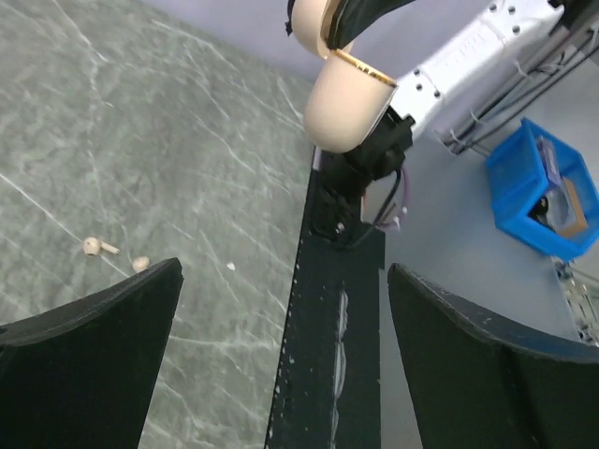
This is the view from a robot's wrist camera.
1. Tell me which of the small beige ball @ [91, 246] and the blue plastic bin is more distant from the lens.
blue plastic bin
